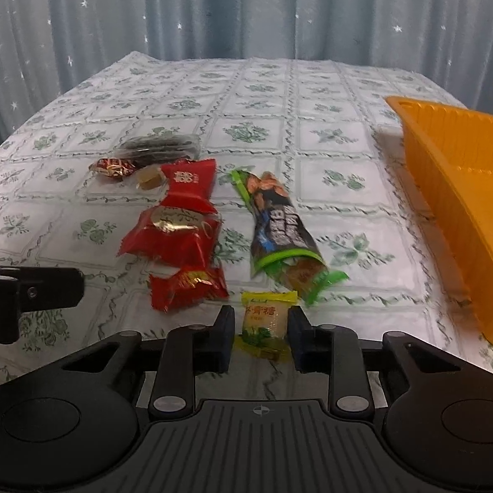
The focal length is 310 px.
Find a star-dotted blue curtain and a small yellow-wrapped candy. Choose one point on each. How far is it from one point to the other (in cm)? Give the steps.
Star-dotted blue curtain: at (262, 4), depth ≈ 58.3 cm
Small yellow-wrapped candy: at (265, 322), depth ≈ 13.9 cm
Difference across the image ≈ 58.5 cm
Depth difference = 58.3 - 13.9 = 44.4 cm
Total distance = √(difference across the image² + depth difference²) = √(58.5² + 44.4²) = 73.4 cm
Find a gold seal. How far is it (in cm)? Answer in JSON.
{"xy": [174, 234], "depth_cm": 19.0}
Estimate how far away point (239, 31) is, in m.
0.673
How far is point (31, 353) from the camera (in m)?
0.149
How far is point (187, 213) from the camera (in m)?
0.205
